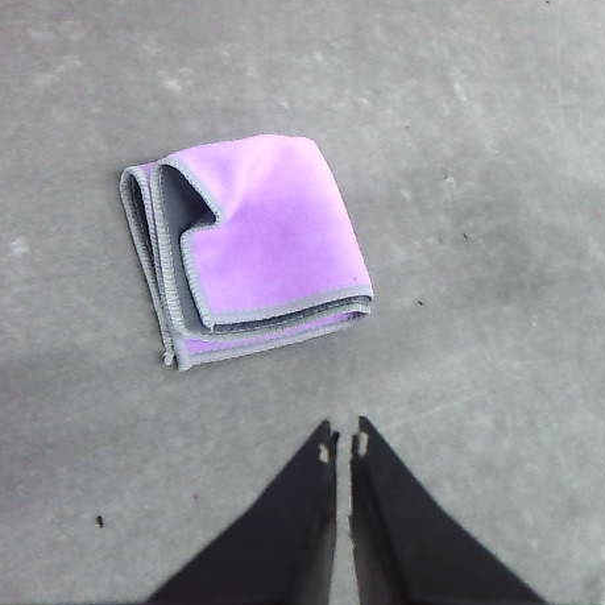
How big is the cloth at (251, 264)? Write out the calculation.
Actual span ≈ 12.1 cm
Endpoints: (220, 142), (273, 345)
Span in the image = √((273 - 220)² + (345 - 142)²) = 210 px
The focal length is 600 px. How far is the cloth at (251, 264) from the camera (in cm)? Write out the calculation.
Distance from the camera = focal length · actual span / span in the image = 600 · 12.1 / 210 = 34.6 cm
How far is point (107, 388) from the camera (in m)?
0.292
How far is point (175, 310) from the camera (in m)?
0.310
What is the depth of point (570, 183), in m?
0.536
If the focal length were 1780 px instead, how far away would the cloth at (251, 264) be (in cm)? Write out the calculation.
Distance from the camera = focal length · actual span / span in the image = 1780 · 12.1 / 210 = 102.6 cm
